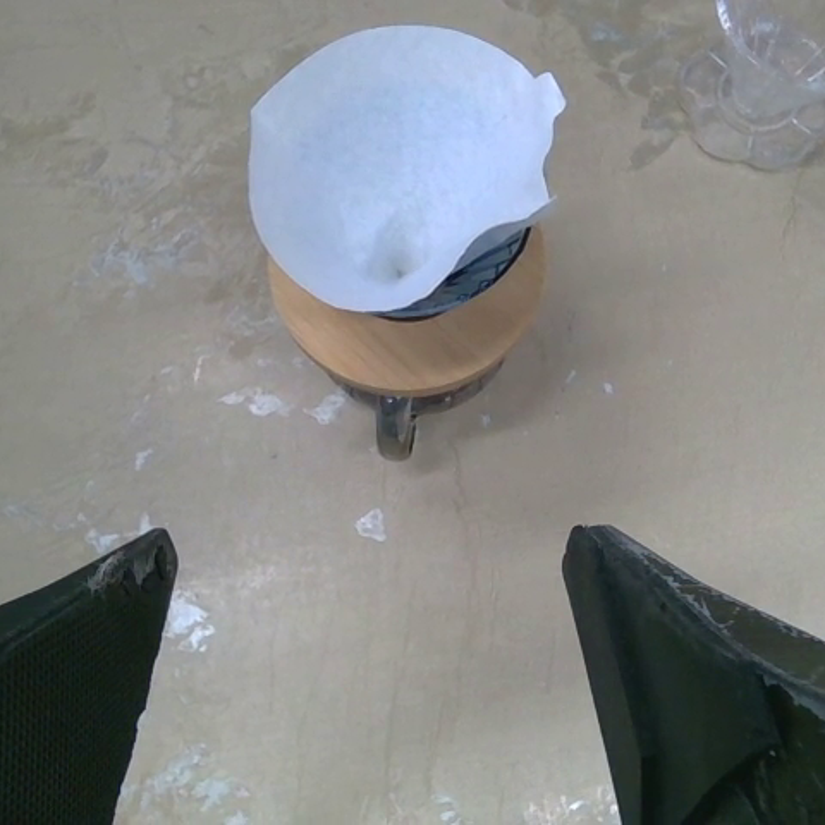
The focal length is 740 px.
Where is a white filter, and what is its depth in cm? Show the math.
Position in the image: (404, 124)
Edge pixels: (264, 246), (526, 68)
Size in the image = √((526 - 264)² + (246 - 68)²) = 317 px
True size ≈ 11.1 cm
Distance from the camera = focal length · true size / size in the image = 740 · 11.1 / 317 = 25.9 cm
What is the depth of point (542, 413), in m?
0.41
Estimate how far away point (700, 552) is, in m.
0.39
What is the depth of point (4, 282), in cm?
43.4
